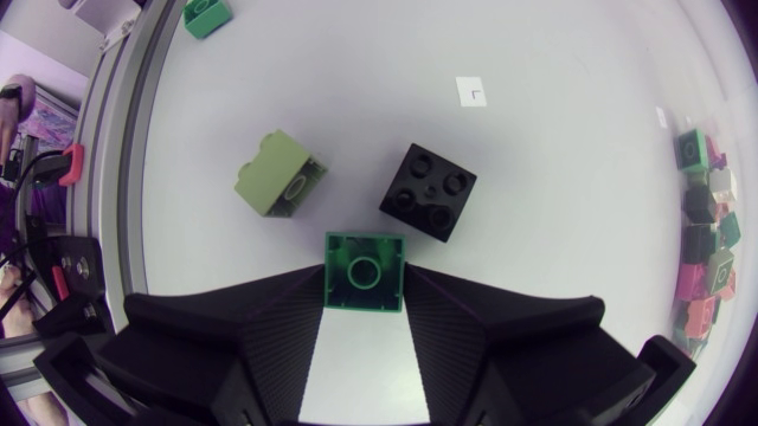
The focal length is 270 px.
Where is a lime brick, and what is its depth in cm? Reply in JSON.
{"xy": [281, 176], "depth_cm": 10.1}
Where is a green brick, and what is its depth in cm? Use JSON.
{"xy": [365, 271], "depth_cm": 9.7}
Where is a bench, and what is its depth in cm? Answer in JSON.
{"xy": [533, 142], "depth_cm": 12.4}
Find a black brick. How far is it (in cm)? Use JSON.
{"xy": [426, 192], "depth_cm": 10.8}
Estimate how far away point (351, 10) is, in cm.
14.0
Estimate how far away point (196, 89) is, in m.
0.144
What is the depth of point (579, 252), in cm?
11.6
